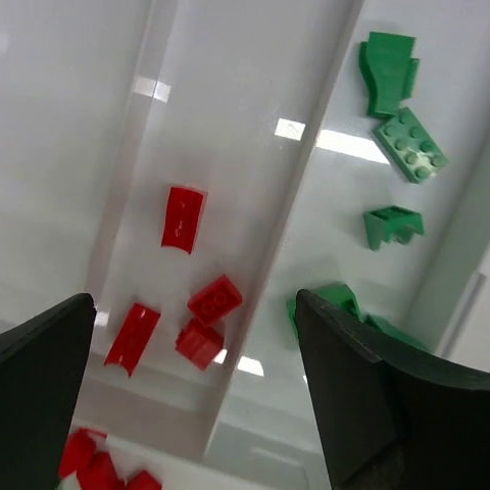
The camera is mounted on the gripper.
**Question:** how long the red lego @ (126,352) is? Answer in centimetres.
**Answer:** Best guess, 3.3 centimetres.

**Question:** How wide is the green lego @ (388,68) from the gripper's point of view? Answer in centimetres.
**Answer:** Around 2.2 centimetres, I'd say.

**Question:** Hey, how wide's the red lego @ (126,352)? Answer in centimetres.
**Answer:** Somewhere near 1.6 centimetres.

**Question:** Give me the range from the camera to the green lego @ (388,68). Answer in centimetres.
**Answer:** Maybe 17.3 centimetres.

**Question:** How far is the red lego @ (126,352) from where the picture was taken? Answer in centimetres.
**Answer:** Depth: 21.5 centimetres.

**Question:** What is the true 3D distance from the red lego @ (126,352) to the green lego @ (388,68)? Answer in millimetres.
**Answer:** They're about 185 millimetres apart.

